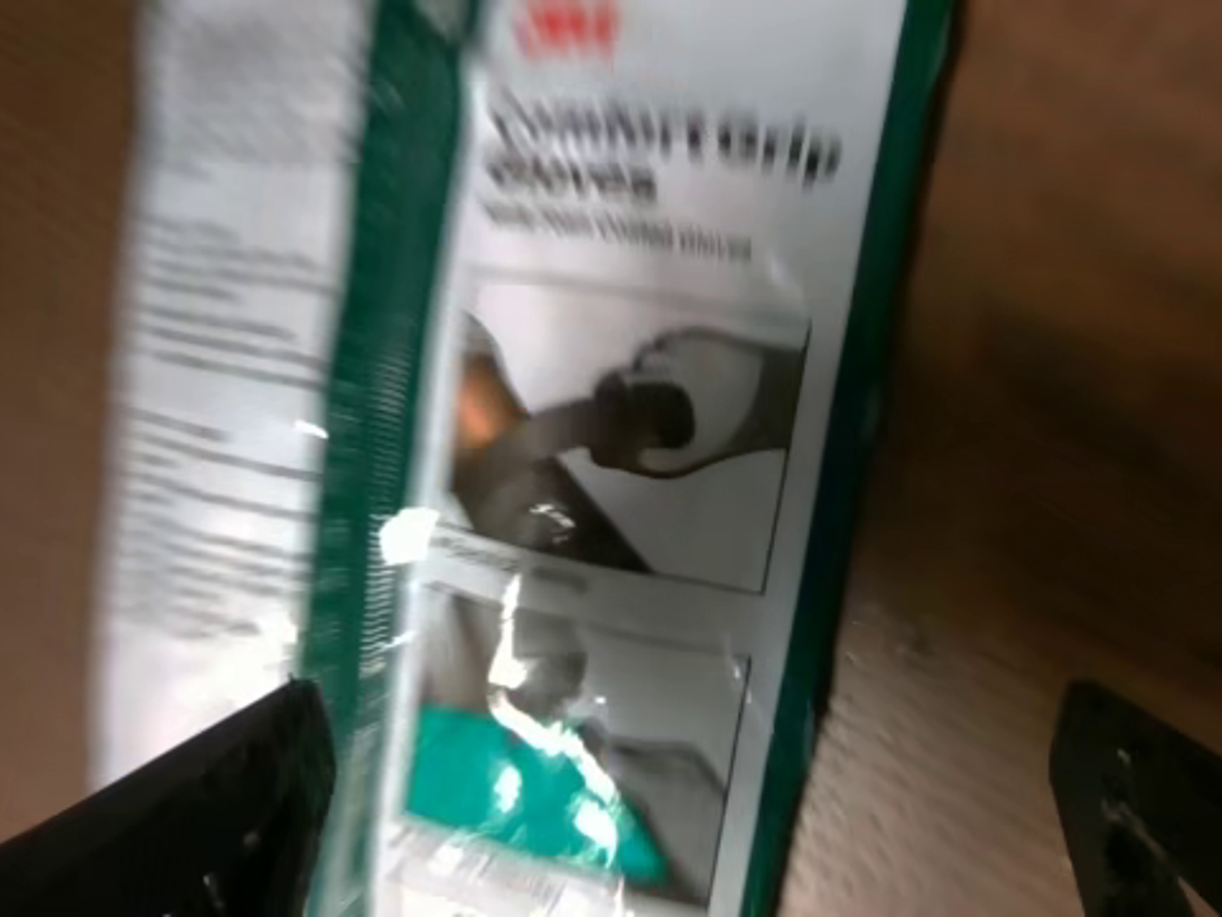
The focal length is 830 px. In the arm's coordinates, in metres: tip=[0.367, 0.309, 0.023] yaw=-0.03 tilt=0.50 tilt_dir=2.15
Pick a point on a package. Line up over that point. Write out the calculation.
Package: pixel (523, 227)
Where the gripper would land: (744, 682)
Error right in the image ≈ -0.033 m
Error up in the image ≈ 0.069 m
Image right, in the arm's axes = (cos(yaw), sin(yaw)) = (cos(-0.03), sin(-0.03)) = (1.000, -0.030)
Image up, in the arm's axes = (-sin(yaw), cos(yaw)) = (0.030, 1.000)
Move = error right × image right + error up × image up = -0.033 × (1.000, -0.030) + 0.069 × (0.030, 1.000) = (-0.031, 0.070) m
Goal = tip + move = (0.367, 0.309) + (-0.031, 0.070) = (0.336, 0.379) m
Distance to move = √((-0.031)² + 0.070²) = 0.077 m
Lined up before moving (within 0.02 m)? 0.077 ≥ 0.02, so no
